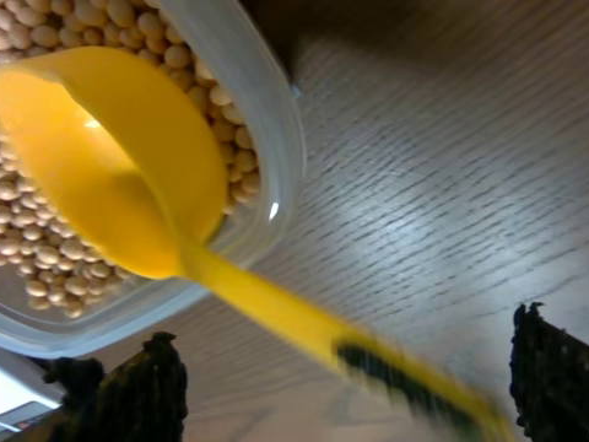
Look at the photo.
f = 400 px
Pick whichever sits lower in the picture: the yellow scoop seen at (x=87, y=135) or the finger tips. the finger tips
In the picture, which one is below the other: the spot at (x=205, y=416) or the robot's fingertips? the spot at (x=205, y=416)
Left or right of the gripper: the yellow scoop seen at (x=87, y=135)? left
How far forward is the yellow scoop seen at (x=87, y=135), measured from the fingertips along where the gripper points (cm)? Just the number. 5.0
